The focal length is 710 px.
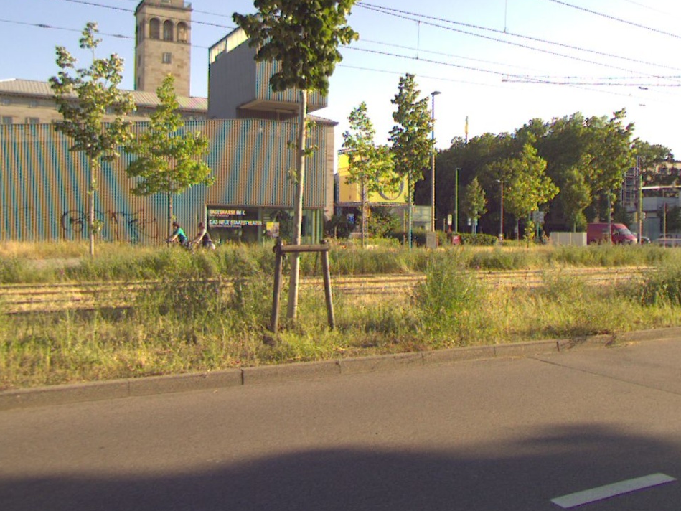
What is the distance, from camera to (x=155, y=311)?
31.1 ft

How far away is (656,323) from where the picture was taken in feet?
31.1

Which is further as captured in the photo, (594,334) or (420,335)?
(594,334)

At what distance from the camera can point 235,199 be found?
133 ft

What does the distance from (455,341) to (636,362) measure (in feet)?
6.23

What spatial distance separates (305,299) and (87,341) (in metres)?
3.12

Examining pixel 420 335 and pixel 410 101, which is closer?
pixel 420 335

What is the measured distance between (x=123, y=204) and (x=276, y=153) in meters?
9.35

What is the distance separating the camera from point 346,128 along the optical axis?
128 ft

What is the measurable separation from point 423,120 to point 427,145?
0.79 meters

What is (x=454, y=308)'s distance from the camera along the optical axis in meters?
8.59

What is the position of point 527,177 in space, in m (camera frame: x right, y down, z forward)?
(12.35, -4.96, 46.84)

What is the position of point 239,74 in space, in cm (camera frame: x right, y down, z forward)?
(-622, -1061, 4267)

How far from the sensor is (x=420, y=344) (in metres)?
7.46

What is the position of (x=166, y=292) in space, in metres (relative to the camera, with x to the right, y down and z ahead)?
(-2.39, 0.48, 9.68)

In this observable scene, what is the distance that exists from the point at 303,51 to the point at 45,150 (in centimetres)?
3174

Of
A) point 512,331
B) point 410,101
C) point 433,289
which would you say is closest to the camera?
point 512,331

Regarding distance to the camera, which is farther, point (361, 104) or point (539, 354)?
point (361, 104)

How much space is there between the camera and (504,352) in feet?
26.0

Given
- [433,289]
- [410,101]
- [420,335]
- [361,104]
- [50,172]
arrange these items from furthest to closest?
1. [361,104]
2. [50,172]
3. [410,101]
4. [433,289]
5. [420,335]

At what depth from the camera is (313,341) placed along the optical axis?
23.4 feet

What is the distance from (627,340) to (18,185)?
3309 cm

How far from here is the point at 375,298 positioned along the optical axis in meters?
11.1
